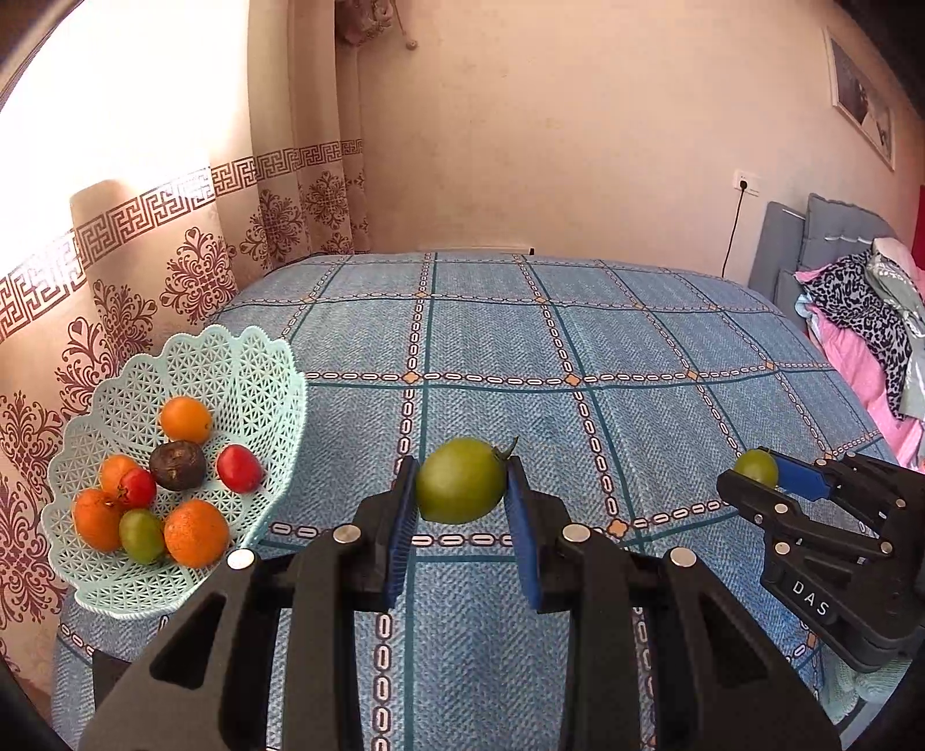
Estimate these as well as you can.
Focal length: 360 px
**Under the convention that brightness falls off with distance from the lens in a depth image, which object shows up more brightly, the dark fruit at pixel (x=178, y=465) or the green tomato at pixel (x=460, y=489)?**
the green tomato

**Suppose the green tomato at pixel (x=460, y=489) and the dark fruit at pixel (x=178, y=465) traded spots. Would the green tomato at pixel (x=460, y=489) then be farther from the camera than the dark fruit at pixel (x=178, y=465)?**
yes

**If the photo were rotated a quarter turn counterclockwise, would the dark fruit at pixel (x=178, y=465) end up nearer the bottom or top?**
bottom

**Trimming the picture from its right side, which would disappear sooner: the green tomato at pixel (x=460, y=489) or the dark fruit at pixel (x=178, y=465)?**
the green tomato

